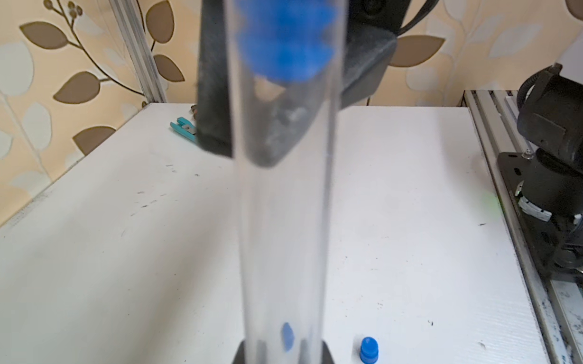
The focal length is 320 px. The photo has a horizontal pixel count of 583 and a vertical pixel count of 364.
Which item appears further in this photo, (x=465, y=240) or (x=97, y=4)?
(x=97, y=4)

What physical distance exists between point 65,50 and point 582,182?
2.611 ft

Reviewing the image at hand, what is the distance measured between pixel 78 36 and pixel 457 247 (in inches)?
28.76

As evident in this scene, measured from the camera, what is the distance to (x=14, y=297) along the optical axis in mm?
376

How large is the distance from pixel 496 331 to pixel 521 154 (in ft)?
0.885

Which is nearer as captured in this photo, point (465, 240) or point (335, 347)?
point (335, 347)

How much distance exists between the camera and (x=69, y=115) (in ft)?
1.967

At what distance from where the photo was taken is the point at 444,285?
33.2cm

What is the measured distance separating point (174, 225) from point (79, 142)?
34.4 cm

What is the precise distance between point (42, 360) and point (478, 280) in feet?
1.466

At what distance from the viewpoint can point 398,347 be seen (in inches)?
11.46

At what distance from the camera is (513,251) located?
35.4 centimetres

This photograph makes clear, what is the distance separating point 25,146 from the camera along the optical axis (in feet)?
1.741

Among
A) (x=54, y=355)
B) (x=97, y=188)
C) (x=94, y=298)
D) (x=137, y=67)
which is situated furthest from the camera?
(x=137, y=67)

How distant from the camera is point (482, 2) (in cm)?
54.1

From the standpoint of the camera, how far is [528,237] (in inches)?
14.06

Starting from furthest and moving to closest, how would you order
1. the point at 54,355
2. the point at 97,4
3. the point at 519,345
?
the point at 97,4 > the point at 54,355 > the point at 519,345

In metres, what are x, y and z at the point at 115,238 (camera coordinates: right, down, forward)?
(-0.243, 0.072, 0.432)

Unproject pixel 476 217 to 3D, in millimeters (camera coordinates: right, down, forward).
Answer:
(224, 40, 393)

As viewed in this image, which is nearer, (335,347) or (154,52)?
(335,347)

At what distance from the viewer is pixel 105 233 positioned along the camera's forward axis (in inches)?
17.36

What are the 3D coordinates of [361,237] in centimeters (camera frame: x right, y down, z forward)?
(8.4, 6.3, 38.9)

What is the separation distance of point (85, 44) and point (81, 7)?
64 mm
